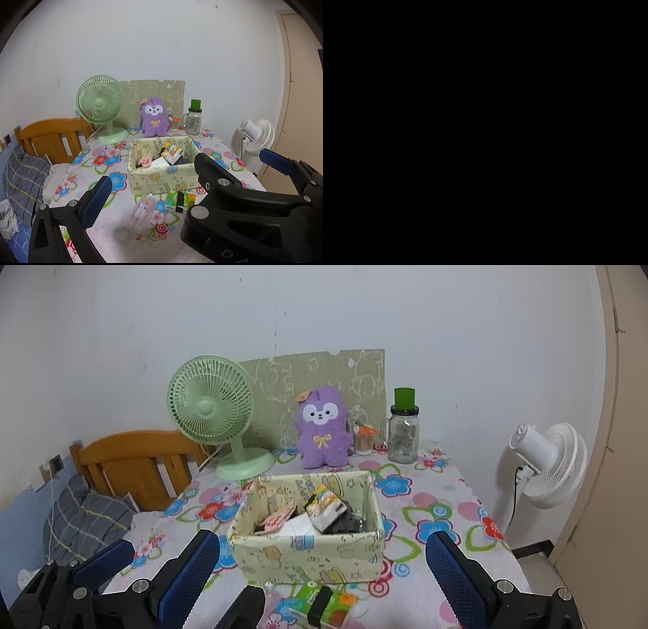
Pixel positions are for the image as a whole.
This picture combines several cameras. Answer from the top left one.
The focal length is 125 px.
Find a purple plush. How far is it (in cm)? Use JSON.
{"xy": [154, 119], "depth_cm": 60.9}
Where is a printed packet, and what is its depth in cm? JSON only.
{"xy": [171, 154], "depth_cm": 34.7}
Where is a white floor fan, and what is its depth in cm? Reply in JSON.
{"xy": [258, 137], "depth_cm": 66.3}
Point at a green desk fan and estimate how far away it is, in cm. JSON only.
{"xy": [101, 107], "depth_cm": 43.8}
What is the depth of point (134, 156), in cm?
35.6
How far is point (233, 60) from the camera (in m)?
0.602
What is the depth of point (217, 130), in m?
0.834
